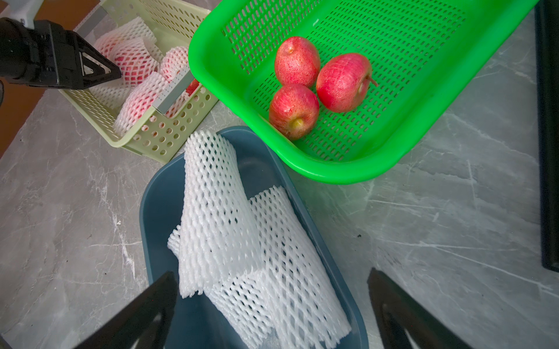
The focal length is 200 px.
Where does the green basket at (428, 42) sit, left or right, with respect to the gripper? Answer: right
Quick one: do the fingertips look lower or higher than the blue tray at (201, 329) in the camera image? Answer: higher
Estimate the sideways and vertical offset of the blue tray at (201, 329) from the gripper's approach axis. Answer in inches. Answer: 3.1 in left / 5.8 in down
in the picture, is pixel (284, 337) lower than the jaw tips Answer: yes
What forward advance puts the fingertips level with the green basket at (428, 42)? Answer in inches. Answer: 9.8 in
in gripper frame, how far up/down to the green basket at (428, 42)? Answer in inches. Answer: 4.5 in up
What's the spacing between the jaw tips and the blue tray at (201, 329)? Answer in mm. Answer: 176 mm
